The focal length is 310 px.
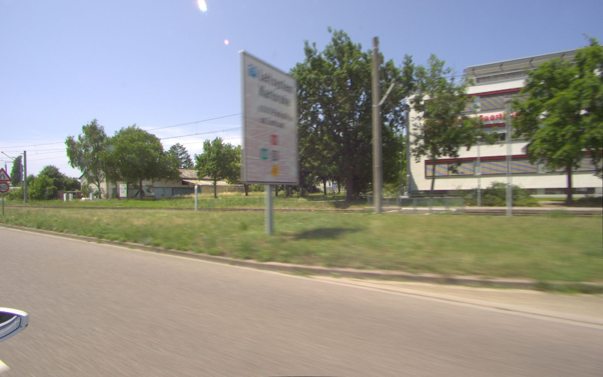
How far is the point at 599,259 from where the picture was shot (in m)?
5.59

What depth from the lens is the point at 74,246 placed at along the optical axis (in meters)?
8.84

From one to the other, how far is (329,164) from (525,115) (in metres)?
14.8

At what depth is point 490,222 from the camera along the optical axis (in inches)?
395

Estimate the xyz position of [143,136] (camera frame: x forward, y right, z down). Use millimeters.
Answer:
(48830, -25050, -8720)

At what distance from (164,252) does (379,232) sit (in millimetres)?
5862

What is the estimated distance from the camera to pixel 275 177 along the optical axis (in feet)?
29.0

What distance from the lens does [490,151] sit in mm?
31455

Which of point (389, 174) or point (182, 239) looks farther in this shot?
point (389, 174)

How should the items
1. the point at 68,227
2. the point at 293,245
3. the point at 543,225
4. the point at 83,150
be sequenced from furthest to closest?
the point at 83,150 > the point at 68,227 > the point at 543,225 > the point at 293,245

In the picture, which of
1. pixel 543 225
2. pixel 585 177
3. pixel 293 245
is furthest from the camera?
pixel 585 177

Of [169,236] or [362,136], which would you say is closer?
[169,236]

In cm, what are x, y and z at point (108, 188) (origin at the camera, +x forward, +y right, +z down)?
(6022, -3775, -119)

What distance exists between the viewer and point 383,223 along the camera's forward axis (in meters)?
9.53

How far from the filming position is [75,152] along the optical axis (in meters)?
47.9

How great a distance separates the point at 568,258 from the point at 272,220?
862cm

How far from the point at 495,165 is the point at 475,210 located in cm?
1547

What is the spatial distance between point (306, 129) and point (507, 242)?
19592 millimetres

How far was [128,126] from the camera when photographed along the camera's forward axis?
5274cm

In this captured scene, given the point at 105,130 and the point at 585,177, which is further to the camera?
the point at 105,130

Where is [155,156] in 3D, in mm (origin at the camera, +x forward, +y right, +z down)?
(46922, -22245, -5571)

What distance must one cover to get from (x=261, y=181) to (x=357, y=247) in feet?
10.4

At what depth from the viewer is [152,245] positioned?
832 cm
